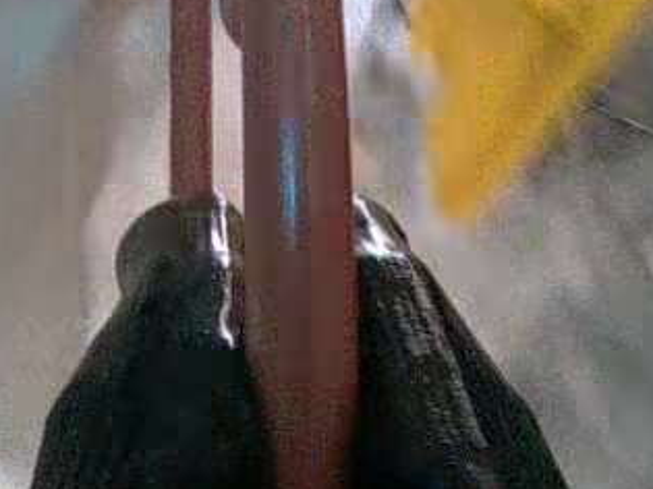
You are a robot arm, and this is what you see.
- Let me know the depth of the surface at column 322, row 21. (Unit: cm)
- 6.2 centimetres
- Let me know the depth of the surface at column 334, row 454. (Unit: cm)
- 6.2 centimetres
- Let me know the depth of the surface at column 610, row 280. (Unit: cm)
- 103.4 centimetres
